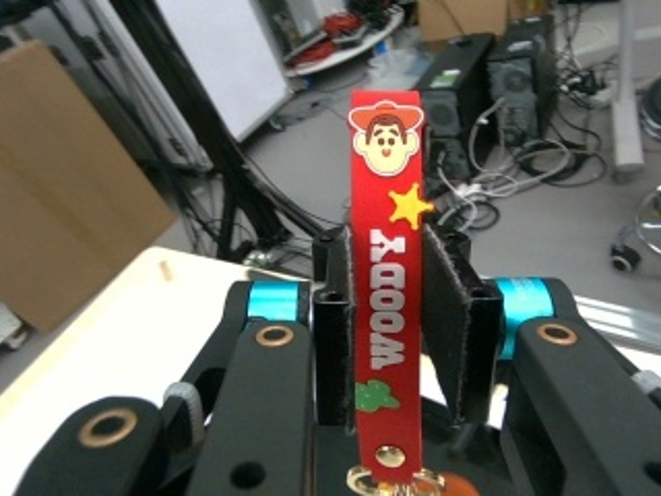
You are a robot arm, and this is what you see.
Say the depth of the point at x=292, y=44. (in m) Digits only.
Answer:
2.672
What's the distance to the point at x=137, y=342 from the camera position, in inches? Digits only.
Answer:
22.7
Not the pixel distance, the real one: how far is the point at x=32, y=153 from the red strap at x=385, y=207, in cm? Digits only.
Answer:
189.6
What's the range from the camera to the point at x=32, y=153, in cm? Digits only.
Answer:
161.6
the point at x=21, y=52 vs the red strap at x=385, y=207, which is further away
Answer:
point at x=21, y=52
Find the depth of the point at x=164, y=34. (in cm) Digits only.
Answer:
116.9
